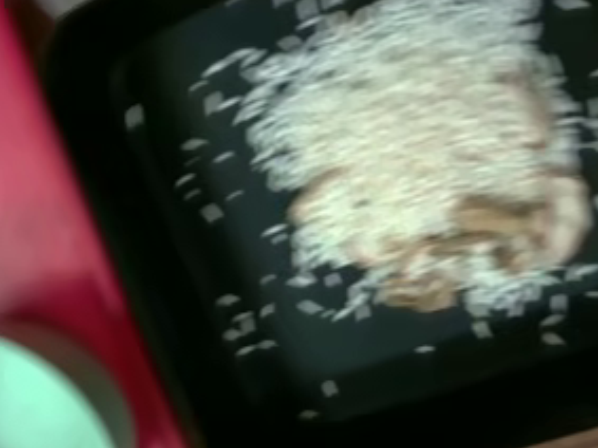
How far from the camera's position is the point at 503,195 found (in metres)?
0.24

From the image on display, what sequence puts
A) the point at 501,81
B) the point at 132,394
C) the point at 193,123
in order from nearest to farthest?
the point at 501,81, the point at 193,123, the point at 132,394

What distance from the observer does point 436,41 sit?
0.24 meters

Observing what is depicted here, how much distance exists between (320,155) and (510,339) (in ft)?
0.32

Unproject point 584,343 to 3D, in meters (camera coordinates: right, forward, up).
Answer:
(0.103, 0.252, -0.044)

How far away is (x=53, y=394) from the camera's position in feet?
0.94

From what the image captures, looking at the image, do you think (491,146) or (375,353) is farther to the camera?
(375,353)

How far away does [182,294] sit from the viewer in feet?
0.85

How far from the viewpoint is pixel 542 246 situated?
0.24 meters

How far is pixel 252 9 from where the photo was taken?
0.804ft

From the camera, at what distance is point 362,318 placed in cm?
26.3

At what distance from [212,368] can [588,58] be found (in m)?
0.17

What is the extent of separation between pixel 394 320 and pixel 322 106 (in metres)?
0.08

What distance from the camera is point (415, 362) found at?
0.863 ft

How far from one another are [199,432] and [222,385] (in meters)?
0.03

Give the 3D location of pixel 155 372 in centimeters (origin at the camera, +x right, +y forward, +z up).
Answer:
(-5.8, 26.9, -5.9)

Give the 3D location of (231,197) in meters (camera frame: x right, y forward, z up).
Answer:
(-0.026, 0.260, 0.010)

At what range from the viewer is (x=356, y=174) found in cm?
24.6

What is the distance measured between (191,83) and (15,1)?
73 mm

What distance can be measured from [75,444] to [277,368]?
10.0 centimetres

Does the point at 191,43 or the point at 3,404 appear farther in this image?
the point at 3,404

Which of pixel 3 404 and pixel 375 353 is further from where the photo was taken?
pixel 3 404

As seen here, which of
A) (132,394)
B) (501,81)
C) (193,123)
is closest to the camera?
(501,81)
